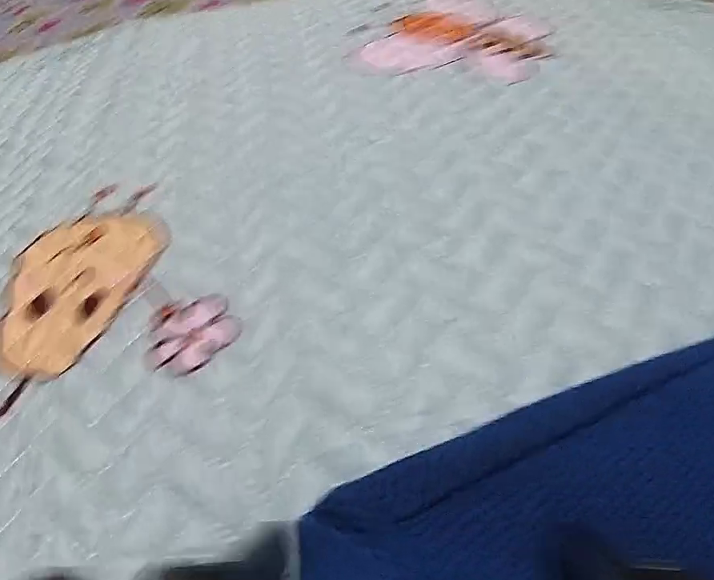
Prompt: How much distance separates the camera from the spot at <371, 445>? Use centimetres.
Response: 16.2 centimeters from the camera.

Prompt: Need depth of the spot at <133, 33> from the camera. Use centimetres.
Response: Around 43.6 centimeters.

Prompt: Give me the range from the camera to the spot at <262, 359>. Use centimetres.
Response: Somewhere near 18.7 centimeters.

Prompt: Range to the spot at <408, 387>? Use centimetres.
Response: Roughly 17.6 centimeters from the viewpoint.

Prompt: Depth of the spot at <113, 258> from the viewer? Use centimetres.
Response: The spot at <113, 258> sits about 22.9 centimeters away.

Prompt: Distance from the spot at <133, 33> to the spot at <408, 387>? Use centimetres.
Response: My estimate is 41.2 centimeters.

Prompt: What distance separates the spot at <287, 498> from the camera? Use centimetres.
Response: The depth is 15.2 centimeters.

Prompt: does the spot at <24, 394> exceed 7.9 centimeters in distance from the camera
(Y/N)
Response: Y

